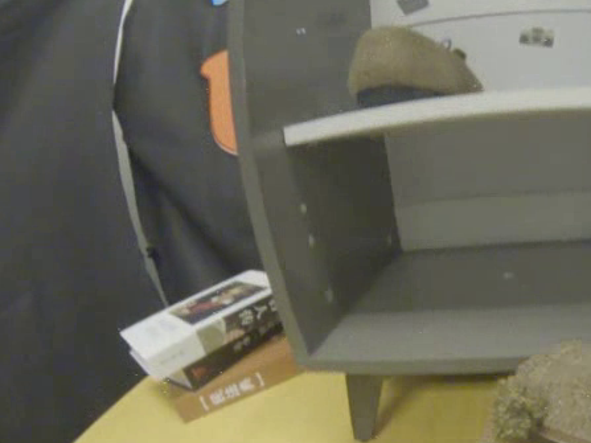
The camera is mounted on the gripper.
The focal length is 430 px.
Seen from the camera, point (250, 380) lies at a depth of 474mm.
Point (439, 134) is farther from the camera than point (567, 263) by 133mm.
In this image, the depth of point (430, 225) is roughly 495mm.
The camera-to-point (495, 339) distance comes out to 250mm.
